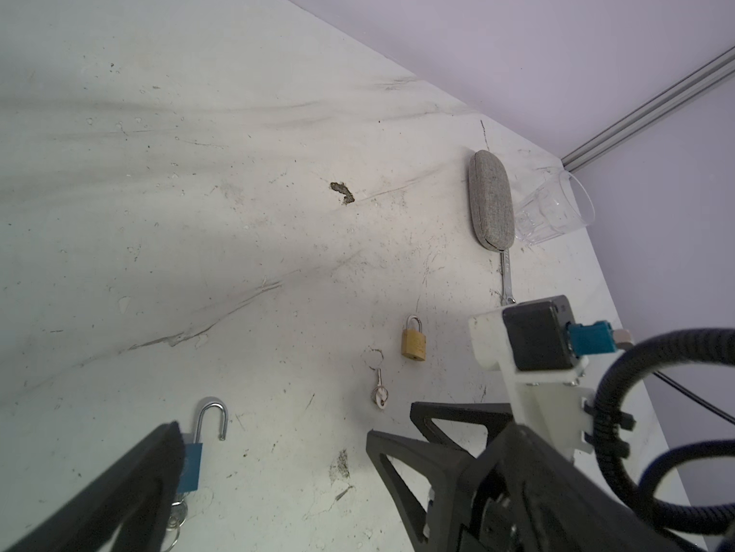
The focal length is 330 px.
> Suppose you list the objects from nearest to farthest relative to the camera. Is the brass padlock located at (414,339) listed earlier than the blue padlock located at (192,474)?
No
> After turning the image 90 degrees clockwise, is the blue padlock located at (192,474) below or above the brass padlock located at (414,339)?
Above
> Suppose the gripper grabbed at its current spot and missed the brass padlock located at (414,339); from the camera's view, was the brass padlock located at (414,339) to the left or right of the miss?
Right
